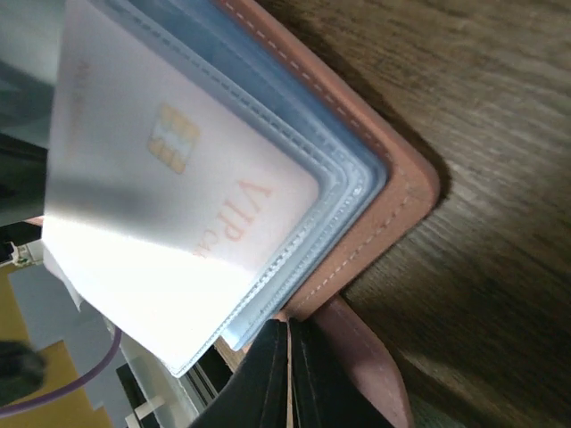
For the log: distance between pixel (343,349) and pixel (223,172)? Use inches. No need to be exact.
2 inches
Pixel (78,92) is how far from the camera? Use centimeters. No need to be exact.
7 centimeters
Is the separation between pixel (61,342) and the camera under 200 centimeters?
no
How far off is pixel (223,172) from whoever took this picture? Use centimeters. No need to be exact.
6 centimeters
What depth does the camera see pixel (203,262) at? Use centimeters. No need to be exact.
8 centimeters
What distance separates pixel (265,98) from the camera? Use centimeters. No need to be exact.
6 centimeters
